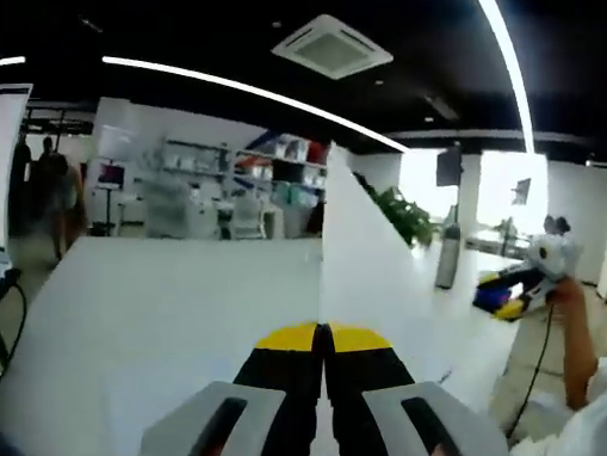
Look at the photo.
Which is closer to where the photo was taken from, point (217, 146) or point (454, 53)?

Point (454, 53) is closer.

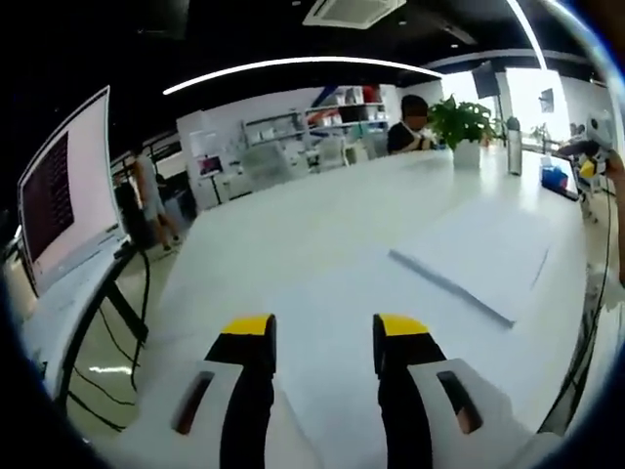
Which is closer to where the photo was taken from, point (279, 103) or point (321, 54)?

Point (321, 54) is closer.

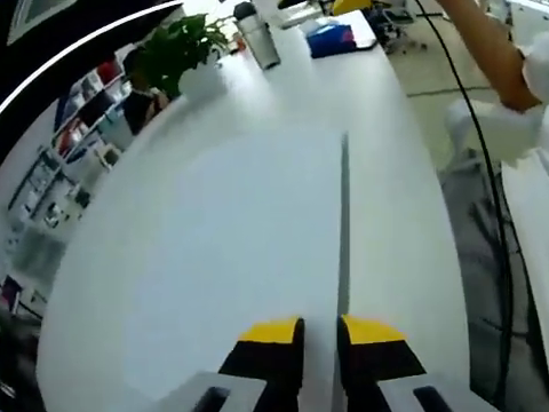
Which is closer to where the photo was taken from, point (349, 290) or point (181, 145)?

Point (349, 290) is closer.

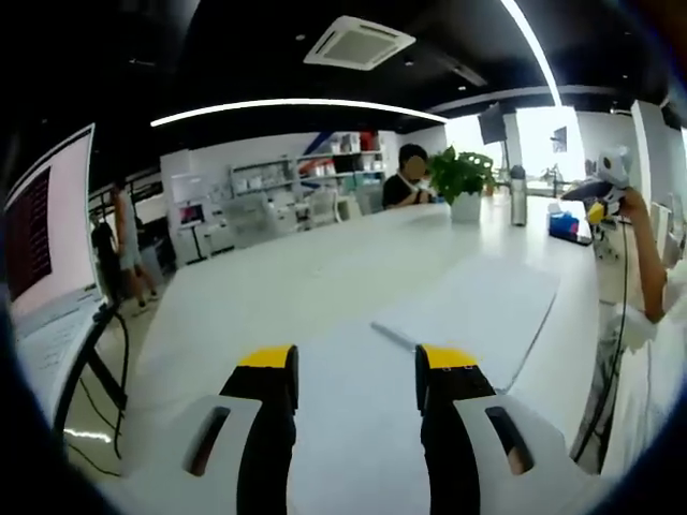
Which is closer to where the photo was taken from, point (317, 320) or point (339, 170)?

Point (317, 320) is closer.

